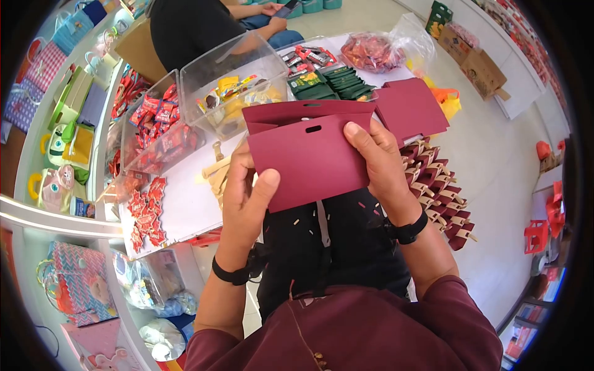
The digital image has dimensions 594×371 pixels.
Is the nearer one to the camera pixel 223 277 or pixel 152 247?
pixel 223 277

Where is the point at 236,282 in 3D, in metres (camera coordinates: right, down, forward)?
(-0.078, 0.157, 0.266)

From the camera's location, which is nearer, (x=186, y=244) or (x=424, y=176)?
(x=424, y=176)

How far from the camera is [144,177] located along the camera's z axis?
504 mm

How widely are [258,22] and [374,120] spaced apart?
82.2 cm

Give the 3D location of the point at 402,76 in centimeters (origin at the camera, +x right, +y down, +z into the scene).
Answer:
(38.4, -35.2, 46.0)

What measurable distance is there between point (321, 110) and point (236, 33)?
44.9cm

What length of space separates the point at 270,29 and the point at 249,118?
0.631 meters

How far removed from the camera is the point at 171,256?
0.783 metres

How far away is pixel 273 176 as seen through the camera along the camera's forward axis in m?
0.218

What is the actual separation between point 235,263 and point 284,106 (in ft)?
0.716

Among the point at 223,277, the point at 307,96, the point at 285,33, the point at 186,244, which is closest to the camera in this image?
the point at 223,277

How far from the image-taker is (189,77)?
0.464 m

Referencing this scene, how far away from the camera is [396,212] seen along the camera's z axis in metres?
0.244

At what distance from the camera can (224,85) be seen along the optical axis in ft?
1.636

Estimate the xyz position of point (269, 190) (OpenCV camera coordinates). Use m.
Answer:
(-0.019, 0.007, 0.219)

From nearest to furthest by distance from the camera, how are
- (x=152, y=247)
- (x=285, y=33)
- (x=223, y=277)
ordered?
(x=223, y=277)
(x=152, y=247)
(x=285, y=33)

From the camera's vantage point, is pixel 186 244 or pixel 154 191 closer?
pixel 154 191

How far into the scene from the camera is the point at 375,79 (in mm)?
473

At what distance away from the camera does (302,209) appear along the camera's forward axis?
1.617 feet

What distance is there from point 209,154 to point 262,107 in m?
0.365

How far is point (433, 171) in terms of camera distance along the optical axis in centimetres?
73.3

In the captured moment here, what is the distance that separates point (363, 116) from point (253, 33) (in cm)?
44.7
